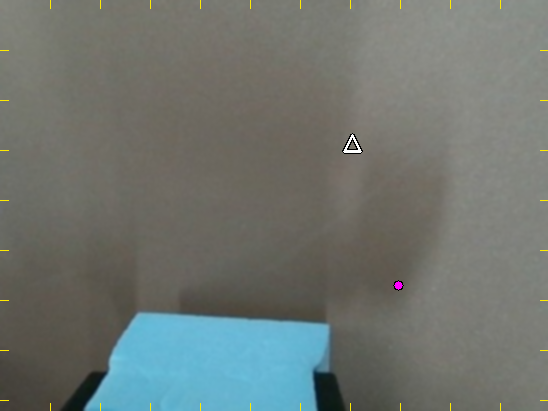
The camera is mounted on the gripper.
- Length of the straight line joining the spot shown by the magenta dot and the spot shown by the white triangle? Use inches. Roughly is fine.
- About 2 in
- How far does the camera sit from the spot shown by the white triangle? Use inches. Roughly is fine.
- About 7 in
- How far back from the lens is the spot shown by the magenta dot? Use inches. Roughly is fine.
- About 7 in
